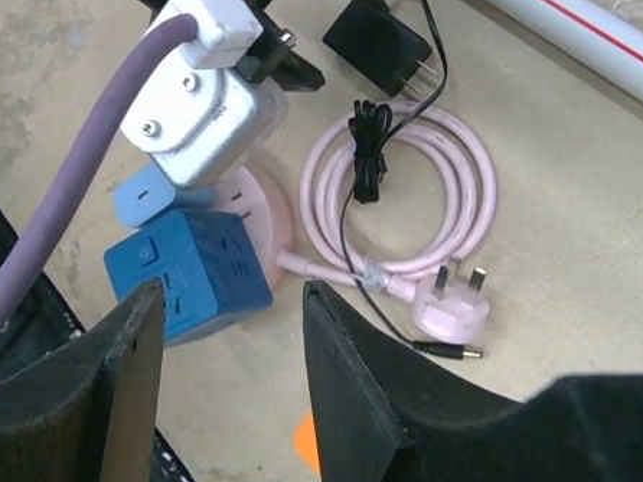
Prompt: Q: how far are the fingertips from the plug @ [372, 41]?
A) 23.3 centimeters
B) 39.8 centimeters
Response: A

